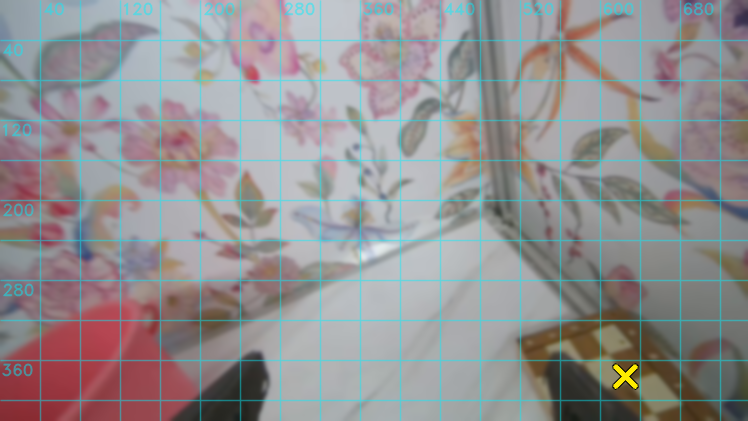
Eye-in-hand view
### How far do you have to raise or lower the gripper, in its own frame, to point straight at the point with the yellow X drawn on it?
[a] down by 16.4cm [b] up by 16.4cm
[a] down by 16.4cm

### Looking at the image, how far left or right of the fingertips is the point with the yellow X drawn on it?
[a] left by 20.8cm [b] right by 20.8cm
[b] right by 20.8cm

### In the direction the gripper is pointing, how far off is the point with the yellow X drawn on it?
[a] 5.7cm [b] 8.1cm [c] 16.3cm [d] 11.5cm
[d] 11.5cm

